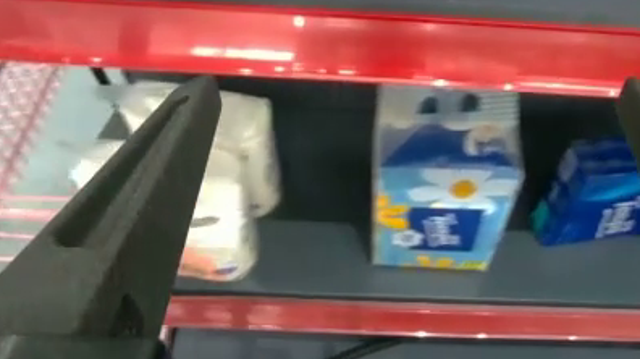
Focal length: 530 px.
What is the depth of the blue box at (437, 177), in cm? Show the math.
True span ≈ 13.9 cm
Edge pixels: (373, 174), (520, 183)
Span in the image = √((520 − 373)² + (183 − 174)²) = 147 px
Depth = focal length × true span / span in the image = 530 × 13.9 / 147 = 50.1 cm
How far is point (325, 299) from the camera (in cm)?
61.3
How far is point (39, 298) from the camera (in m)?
0.069
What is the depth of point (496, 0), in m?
0.304
